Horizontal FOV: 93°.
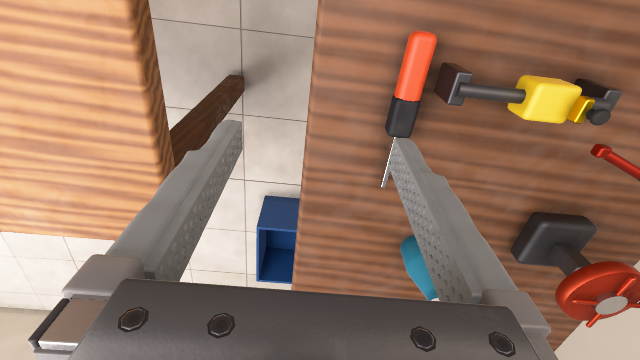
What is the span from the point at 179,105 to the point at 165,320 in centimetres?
126.4

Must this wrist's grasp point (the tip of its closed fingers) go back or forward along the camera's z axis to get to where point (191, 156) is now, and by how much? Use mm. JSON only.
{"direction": "back", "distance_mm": 44}

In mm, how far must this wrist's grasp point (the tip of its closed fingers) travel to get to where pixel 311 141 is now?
248

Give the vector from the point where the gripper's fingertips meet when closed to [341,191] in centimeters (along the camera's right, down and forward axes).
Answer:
(3.3, 3.7, 28.9)

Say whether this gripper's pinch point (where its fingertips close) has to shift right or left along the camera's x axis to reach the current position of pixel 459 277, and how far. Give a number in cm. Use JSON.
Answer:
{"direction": "right", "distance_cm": 4.1}

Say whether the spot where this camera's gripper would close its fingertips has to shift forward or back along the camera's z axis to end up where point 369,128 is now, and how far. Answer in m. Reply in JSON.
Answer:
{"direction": "forward", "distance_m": 0.236}

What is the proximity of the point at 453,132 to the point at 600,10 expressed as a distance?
7.46 inches

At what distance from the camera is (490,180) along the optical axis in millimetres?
445

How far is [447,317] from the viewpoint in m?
0.061

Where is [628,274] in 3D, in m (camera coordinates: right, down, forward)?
(0.371, 0.114, 0.369)

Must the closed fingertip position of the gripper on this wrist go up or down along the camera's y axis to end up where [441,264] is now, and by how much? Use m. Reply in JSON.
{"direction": "down", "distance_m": 0.047}

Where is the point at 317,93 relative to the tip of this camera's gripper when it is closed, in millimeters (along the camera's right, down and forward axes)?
(-2, -87, 212)

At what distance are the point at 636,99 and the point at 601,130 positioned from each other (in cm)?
4.8

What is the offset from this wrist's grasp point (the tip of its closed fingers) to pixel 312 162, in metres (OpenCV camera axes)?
(-0.009, -0.005, 0.263)

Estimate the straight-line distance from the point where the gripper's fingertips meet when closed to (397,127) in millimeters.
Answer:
231

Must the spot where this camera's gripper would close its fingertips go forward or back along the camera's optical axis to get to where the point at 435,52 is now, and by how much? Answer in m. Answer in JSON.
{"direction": "forward", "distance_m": 0.187}

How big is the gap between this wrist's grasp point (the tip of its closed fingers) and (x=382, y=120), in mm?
251

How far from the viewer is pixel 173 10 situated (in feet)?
3.287

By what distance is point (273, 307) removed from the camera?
0.193 feet

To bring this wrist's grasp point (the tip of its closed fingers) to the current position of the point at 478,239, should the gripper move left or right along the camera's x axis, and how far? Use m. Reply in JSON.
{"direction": "right", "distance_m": 0.052}
